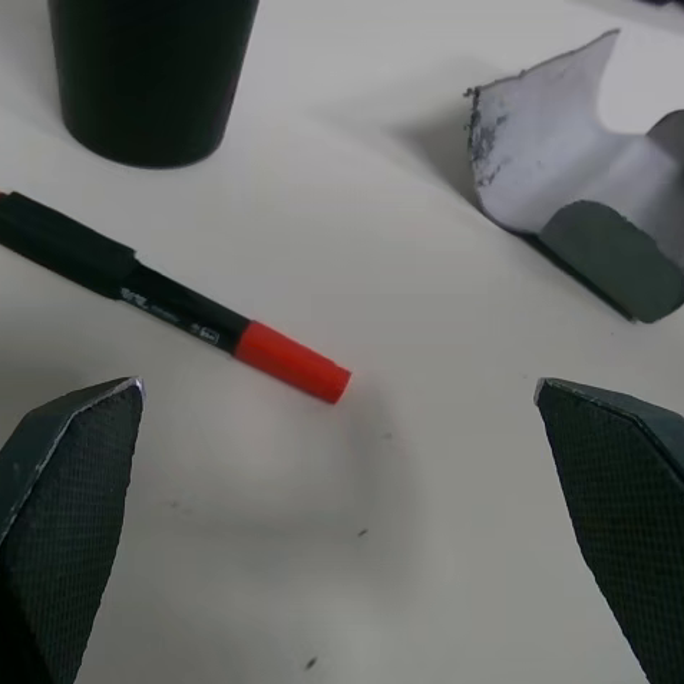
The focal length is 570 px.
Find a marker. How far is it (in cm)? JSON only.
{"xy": [35, 230], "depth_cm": 15.6}
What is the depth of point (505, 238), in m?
0.23
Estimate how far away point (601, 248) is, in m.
0.22
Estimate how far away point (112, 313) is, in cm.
16.1
